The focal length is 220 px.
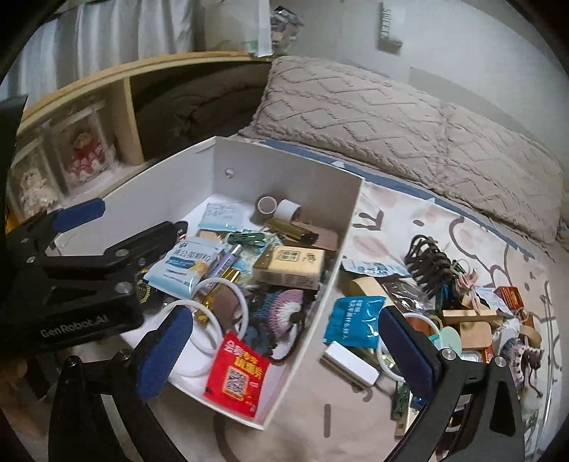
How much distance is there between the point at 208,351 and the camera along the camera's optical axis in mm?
199

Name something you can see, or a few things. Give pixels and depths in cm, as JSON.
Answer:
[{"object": "red sachet", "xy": [237, 373], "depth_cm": 15.8}, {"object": "white box", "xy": [313, 213], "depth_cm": 34.7}]

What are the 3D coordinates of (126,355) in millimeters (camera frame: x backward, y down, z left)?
(-60, 43, 62)

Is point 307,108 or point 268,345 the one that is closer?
point 268,345

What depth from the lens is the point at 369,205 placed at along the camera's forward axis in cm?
41.5

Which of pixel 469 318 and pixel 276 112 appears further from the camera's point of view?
pixel 276 112

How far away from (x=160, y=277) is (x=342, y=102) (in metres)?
0.68

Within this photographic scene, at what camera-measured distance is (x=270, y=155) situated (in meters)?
0.32

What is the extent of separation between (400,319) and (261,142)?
605 mm

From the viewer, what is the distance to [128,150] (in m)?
0.43

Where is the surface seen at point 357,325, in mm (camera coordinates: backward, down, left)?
(-216, 87, -76)

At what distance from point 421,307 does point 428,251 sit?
0.10 metres

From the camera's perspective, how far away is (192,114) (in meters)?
0.45

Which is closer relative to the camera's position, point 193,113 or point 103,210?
point 103,210

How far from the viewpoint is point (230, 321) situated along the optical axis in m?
0.21

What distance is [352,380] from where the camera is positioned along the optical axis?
19.3 centimetres

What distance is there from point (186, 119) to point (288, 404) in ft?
1.97

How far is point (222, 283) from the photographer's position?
8.75 inches
